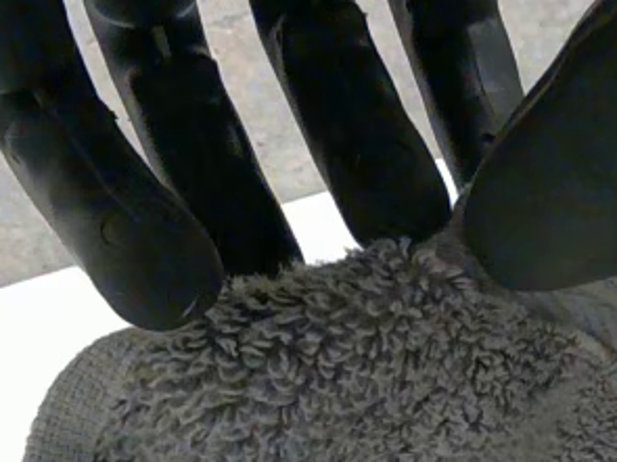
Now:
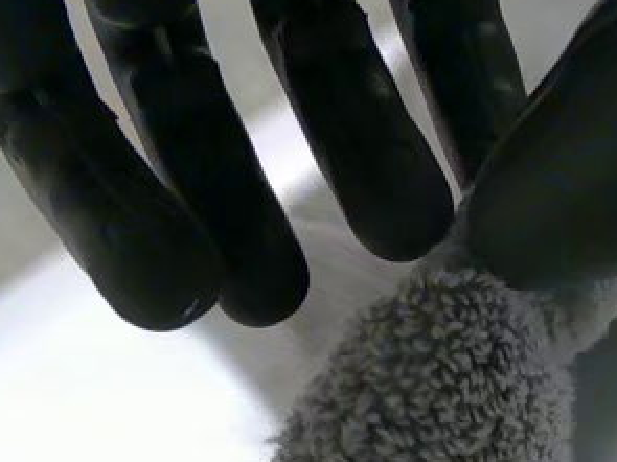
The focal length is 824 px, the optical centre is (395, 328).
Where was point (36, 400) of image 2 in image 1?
out of view
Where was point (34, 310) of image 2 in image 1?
out of view
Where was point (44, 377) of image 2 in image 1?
out of view
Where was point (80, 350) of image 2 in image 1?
out of view
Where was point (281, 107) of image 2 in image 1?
hidden
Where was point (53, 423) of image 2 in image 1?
out of view
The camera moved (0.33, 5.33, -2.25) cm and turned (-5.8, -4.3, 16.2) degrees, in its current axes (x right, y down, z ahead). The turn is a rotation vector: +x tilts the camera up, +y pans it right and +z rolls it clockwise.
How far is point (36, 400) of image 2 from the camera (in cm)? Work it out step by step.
Same point in image 1: out of view, so can't triangulate
Estimated depth: about 41.9 cm
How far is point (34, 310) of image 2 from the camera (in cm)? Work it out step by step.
Same point in image 1: out of view, so can't triangulate
Estimated depth: about 54.6 cm
